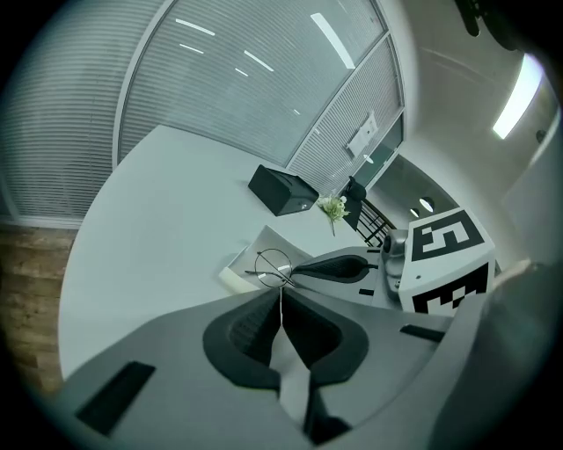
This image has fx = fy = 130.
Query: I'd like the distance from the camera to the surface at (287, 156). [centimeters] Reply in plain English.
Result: The depth is 102.5 centimeters.
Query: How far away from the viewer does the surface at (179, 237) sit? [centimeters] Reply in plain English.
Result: The depth is 16.9 centimeters.
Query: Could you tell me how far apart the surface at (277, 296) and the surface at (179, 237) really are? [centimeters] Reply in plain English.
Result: 17.0 centimeters
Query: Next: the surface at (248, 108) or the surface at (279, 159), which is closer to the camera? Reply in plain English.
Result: Going with the surface at (248, 108).
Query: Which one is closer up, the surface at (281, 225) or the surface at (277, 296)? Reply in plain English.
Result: The surface at (277, 296).
